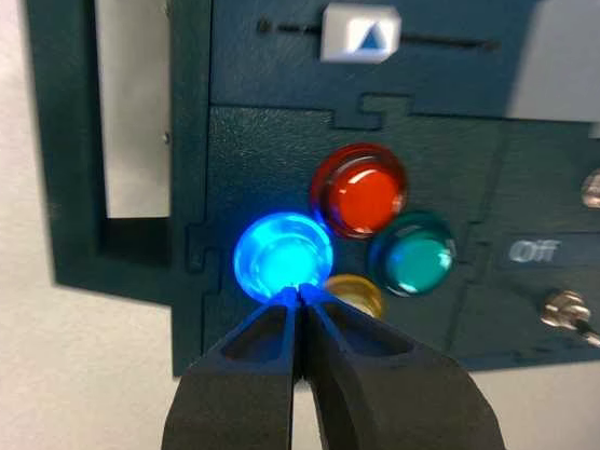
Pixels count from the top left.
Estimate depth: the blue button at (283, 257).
14.8 centimeters
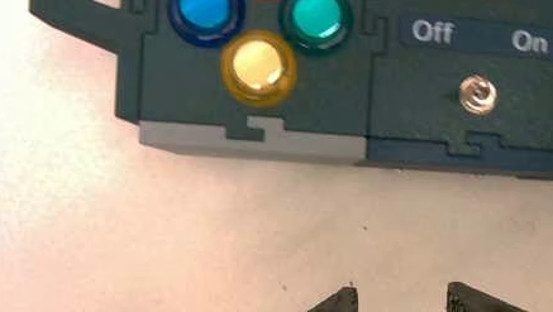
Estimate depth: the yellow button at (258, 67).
24.4 centimeters
